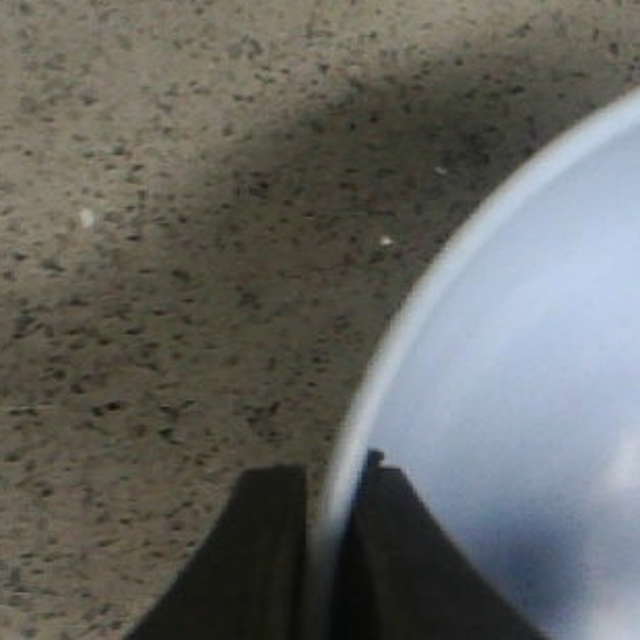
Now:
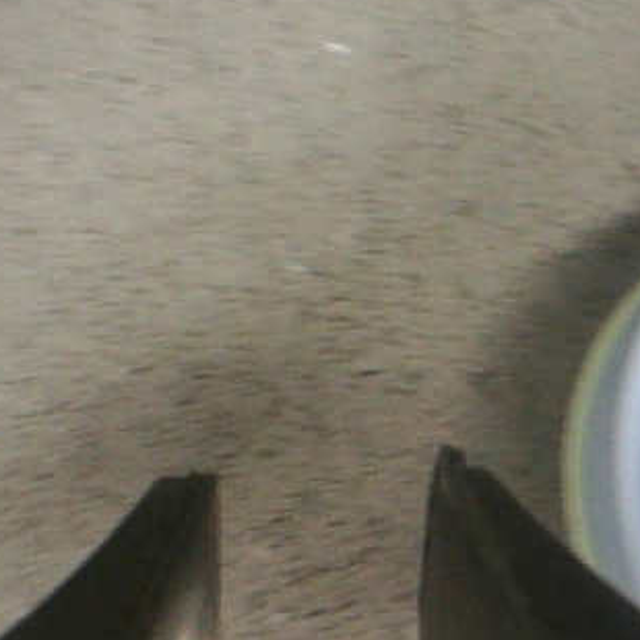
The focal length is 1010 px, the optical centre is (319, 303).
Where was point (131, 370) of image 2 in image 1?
out of view
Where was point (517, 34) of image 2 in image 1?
out of view
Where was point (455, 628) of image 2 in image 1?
on the gripper
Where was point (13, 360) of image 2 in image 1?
out of view
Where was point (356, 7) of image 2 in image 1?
out of view
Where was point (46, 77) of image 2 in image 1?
out of view
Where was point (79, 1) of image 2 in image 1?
out of view
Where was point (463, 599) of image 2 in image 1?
on the gripper
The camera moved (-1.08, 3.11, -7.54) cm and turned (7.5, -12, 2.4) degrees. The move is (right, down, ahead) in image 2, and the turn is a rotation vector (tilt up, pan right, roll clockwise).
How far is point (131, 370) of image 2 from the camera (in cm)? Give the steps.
In image 1: out of view, so can't triangulate
Depth by eye ≈ 28.3 cm
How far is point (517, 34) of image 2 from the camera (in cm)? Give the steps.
In image 1: out of view, so can't triangulate
Depth by eye ≈ 30.4 cm
